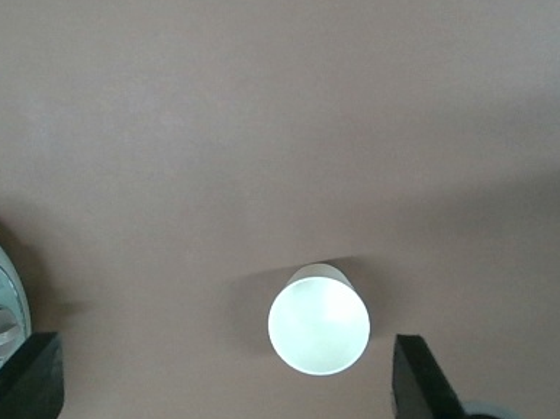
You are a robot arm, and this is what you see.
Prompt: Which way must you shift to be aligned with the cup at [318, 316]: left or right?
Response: Right.

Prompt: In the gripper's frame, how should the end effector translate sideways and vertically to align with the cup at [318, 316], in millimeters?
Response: Right 52 mm / down 85 mm.

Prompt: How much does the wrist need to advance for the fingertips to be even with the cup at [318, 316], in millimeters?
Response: About 256 mm.

